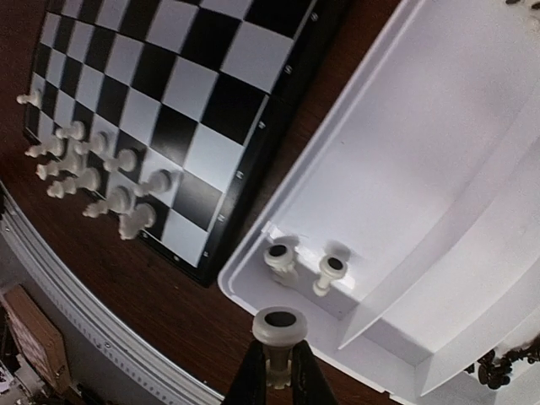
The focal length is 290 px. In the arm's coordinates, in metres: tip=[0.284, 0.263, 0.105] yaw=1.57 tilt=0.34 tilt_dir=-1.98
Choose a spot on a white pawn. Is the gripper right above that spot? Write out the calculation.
White pawn: at (141, 219)
Spot straight below the gripper: (279, 353)
Error right in the image ~ -0.119 m
Error up in the image ~ 0.017 m
Image right, in the arm's axes = (cos(yaw), sin(yaw)) = (cos(1.57), sin(1.57)) = (0.001, 1.000)
Image up, in the arm's axes = (-sin(yaw), cos(yaw)) = (-1.000, 0.001)
Move = error right * image right + error up * image up = -0.119 * (0.001, 1.000) + 0.017 * (-1.000, 0.001) = (-0.017, -0.119) m
New position = tip + move = (0.284, 0.263) + (-0.017, -0.119) = (0.267, 0.144) m
Distance to move = sqrt((-0.017)**2 + (-0.119)**2) = 0.120 m
Lined up (within 0.02 m)? 0.120 >= 0.02, so no
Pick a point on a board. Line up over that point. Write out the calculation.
Board: at (194, 84)
Spot straight below the gripper: (279, 353)
Error right in the image ~ -0.073 m
Error up in the image ~ 0.102 m
Image right, in the arm's axes = (cos(yaw), sin(yaw)) = (cos(1.57), sin(1.57)) = (0.001, 1.000)
Image up, in the arm's axes = (-sin(yaw), cos(yaw)) = (-1.000, 0.001)
Move = error right * image right + error up * image up = -0.073 * (0.001, 1.000) + 0.102 * (-1.000, 0.001) = (-0.102, -0.073) m
New position = tip + move = (0.284, 0.263) + (-0.102, -0.073) = (0.182, 0.190) m
Distance to move = sqrt((-0.102)**2 + (-0.073)**2) = 0.125 m
Lined up before moving (within 0.02 m)? 0.125 >= 0.02, so no
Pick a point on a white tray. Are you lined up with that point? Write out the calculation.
White tray: at (415, 179)
Spot straight below the gripper: (279, 353)
Error right in the image ~ 0.052 m
Error up in the image ~ 0.047 m
Image right, in the arm's axes = (cos(yaw), sin(yaw)) = (cos(1.57), sin(1.57)) = (0.001, 1.000)
Image up, in the arm's axes = (-sin(yaw), cos(yaw)) = (-1.000, 0.001)
Move = error right * image right + error up * image up = 0.052 * (0.001, 1.000) + 0.047 * (-1.000, 0.001) = (-0.047, 0.052) m
New position = tip + move = (0.284, 0.263) + (-0.047, 0.052) = (0.237, 0.315) m
Distance to move = sqrt((-0.047)**2 + 0.052**2) = 0.070 m
Lined up (within 0.02 m)? 0.070 >= 0.02, so no
